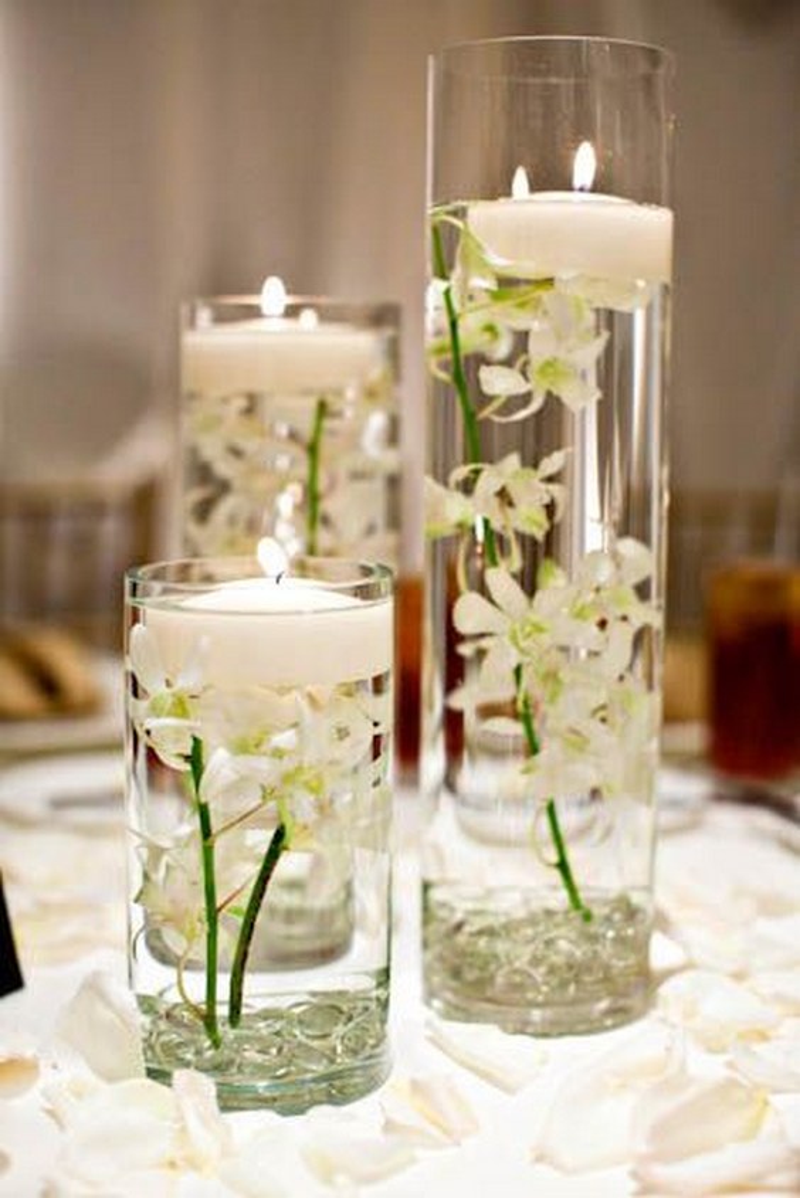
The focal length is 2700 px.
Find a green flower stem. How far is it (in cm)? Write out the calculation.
Pixel: (494, 555)
Edge pixels: (431, 226), (585, 917)
Size in the image = sqrt((585 - 431)^2 + (917 - 226)^2) = 708 px
Real size: about 25.5 cm
Distance = focal length * real size / size in the image = 2700 * 25.5 / 708 = 97.2 cm
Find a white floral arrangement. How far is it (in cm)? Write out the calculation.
Pixel: (515, 501)
Edge pixels: (453, 211), (589, 915)
Size in the image = sqrt((589 - 453)^2 + (915 - 211)^2) = 717 px
Real size: about 25.5 cm
Distance = focal length * real size / size in the image = 2700 * 25.5 / 717 = 96.0 cm
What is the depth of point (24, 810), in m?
1.25
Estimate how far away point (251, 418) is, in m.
1.12
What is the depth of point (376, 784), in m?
0.90
